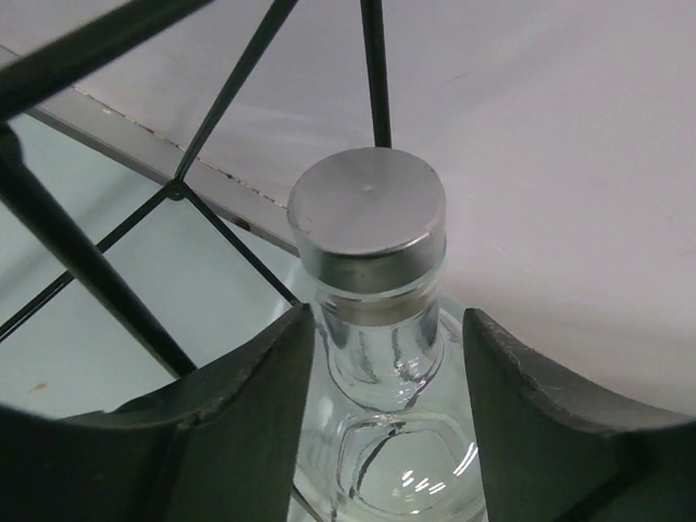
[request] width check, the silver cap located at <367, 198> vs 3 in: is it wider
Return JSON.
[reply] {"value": false}
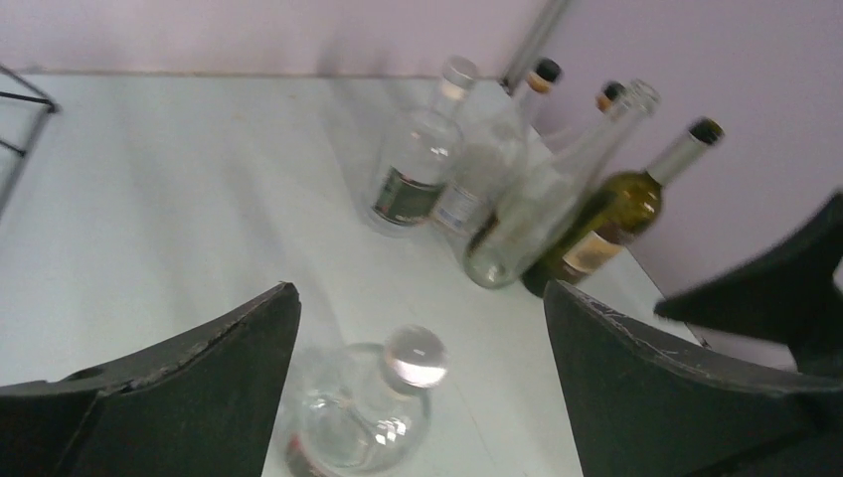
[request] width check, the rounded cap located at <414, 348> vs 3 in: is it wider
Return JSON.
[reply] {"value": false}
